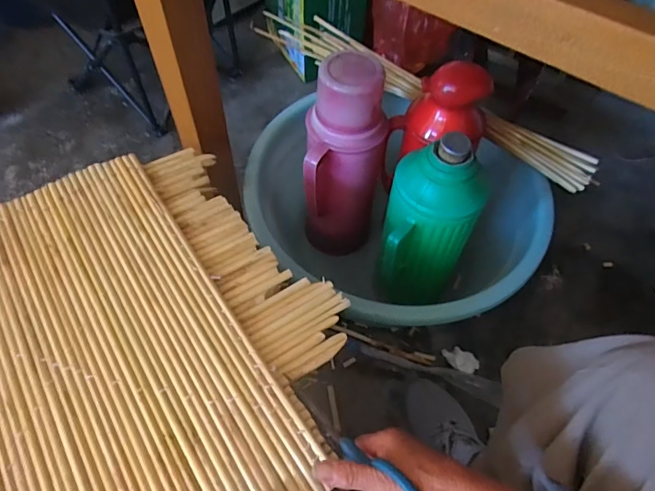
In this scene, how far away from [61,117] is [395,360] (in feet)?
2.98

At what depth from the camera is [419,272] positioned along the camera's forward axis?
68.2 cm

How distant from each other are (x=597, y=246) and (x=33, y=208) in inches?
36.73

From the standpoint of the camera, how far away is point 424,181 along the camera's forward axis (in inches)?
22.66

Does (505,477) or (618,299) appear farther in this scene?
(618,299)

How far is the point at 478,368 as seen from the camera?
2.442 feet

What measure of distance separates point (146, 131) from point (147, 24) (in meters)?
0.55

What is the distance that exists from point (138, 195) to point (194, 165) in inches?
3.08

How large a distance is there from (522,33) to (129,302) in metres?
0.41

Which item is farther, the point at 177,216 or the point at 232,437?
the point at 177,216

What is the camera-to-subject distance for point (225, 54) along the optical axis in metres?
1.13

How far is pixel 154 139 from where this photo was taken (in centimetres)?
101.9

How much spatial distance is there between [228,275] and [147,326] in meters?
0.09

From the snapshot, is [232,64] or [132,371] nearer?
[132,371]

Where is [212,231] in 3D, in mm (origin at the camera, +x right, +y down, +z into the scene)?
(-130, -16, 513)

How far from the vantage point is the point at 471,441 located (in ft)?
1.99

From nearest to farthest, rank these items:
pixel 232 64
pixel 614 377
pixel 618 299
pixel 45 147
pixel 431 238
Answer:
1. pixel 614 377
2. pixel 431 238
3. pixel 618 299
4. pixel 45 147
5. pixel 232 64

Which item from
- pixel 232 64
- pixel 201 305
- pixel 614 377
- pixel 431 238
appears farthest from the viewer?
pixel 232 64

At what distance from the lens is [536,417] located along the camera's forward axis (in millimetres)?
440

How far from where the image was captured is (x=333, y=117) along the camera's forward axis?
613mm

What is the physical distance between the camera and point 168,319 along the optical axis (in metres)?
0.45

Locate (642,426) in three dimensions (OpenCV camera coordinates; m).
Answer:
(0.227, 0.131, 0.326)

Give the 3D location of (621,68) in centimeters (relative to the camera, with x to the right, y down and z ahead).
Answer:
(15.2, -9.1, 23.3)
